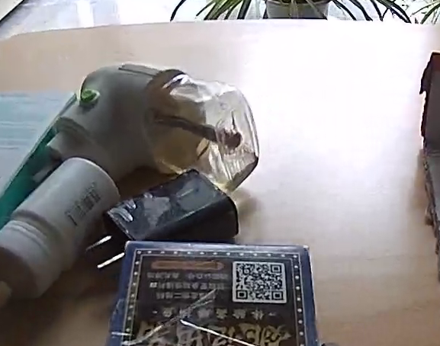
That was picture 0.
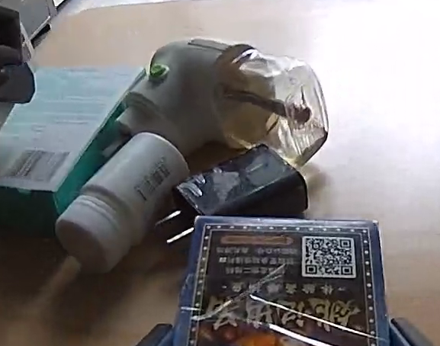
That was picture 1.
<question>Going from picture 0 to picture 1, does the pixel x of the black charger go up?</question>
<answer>Yes</answer>
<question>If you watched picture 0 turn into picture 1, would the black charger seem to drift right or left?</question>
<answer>Right</answer>
